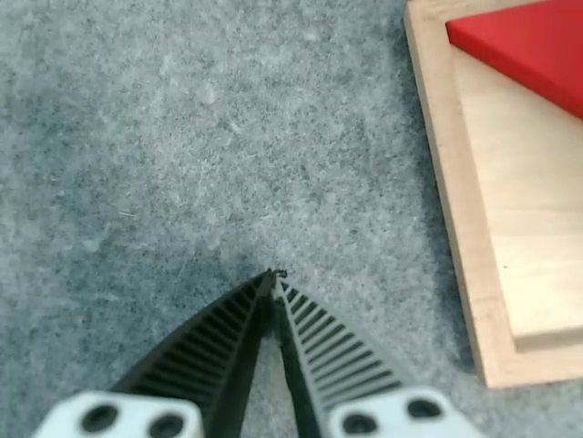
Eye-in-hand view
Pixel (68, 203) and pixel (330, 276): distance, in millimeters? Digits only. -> 96
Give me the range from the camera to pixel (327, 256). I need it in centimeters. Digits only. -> 13.4
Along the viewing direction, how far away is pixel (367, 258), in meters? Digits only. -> 0.132
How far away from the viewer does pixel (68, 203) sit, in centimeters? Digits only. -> 14.7
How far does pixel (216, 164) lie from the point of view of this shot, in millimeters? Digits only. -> 142
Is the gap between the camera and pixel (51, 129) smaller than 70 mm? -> No.
